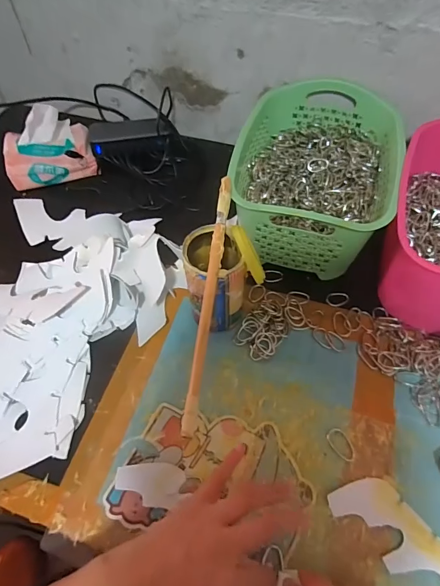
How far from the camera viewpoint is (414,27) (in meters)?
0.445

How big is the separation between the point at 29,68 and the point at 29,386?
589 mm

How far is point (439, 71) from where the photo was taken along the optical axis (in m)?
0.469

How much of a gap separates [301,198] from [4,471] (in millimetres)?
477

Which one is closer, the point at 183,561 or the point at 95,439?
the point at 183,561

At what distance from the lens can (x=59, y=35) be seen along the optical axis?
59.5cm

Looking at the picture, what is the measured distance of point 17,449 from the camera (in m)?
0.375

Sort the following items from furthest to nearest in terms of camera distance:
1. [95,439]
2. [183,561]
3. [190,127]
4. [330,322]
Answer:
1. [190,127]
2. [330,322]
3. [95,439]
4. [183,561]

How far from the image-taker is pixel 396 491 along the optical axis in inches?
13.67

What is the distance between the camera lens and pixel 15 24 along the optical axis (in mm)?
607

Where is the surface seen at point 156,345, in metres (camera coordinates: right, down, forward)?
(-0.075, 0.063, 0.438)

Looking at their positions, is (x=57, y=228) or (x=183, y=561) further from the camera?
(x=57, y=228)

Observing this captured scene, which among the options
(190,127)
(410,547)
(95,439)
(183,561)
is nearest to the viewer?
(183,561)

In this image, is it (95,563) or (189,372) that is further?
(189,372)

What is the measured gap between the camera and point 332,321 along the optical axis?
1.479ft

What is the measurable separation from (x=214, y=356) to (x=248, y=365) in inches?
1.62

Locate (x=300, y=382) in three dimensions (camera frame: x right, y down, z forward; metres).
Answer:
(0.090, 0.100, 0.410)

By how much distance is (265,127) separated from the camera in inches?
21.50

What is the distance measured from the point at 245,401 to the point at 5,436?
0.256 m

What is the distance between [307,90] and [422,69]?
0.481 ft

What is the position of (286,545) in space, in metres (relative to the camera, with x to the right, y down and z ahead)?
(0.060, 0.227, 0.330)

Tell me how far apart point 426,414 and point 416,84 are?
420 millimetres

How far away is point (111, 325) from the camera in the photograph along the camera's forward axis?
447 mm
